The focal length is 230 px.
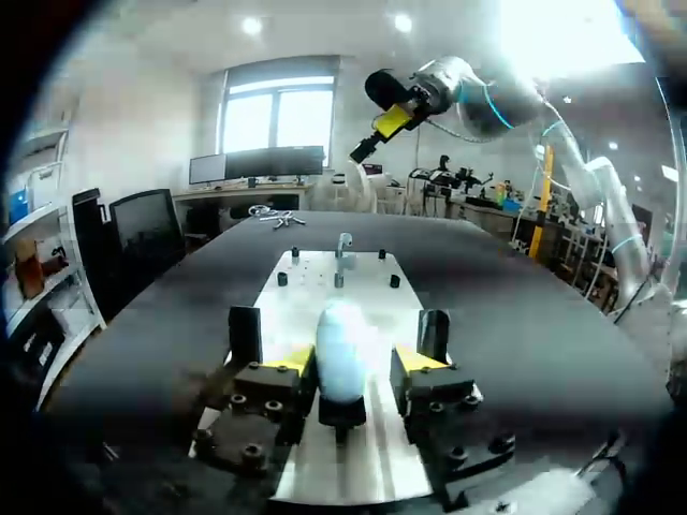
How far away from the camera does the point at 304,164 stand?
86.63 inches

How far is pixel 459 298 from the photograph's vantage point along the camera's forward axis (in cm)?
23.4

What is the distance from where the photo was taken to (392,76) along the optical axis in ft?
0.815

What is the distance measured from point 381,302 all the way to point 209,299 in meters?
0.181

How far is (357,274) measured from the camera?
0.266 metres

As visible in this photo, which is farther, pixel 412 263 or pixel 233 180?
pixel 233 180

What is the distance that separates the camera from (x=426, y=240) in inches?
17.32

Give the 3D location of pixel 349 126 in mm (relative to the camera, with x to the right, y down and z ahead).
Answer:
(-51, -1641, 2366)

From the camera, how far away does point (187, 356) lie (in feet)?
0.426

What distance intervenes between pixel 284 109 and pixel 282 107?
0.048 metres

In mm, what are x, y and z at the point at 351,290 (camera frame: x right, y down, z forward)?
(-2, 29, 232)

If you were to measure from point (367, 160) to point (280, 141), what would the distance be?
1.131 metres

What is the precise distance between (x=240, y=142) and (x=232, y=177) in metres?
0.671

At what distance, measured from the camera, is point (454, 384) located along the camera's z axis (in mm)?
69

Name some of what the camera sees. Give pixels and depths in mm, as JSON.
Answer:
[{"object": "earbud case", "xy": [341, 347], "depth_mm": 85}, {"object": "white plate", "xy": [360, 296], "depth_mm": 220}]

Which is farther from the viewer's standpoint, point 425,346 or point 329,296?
point 329,296

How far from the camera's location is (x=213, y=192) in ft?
6.185

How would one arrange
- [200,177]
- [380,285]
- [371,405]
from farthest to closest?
1. [200,177]
2. [380,285]
3. [371,405]
